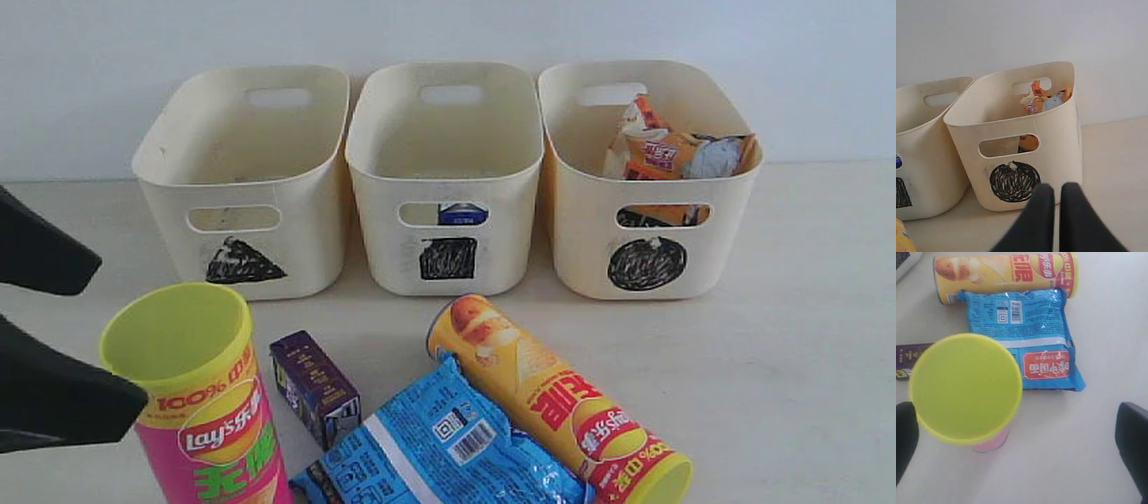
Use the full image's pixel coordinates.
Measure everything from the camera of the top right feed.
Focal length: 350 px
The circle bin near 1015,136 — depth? About 44.1 cm.
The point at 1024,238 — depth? About 8.2 cm.
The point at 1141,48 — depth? About 61.6 cm.
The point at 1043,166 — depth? About 46.2 cm.
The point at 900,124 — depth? About 69.7 cm.
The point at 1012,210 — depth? About 51.2 cm.
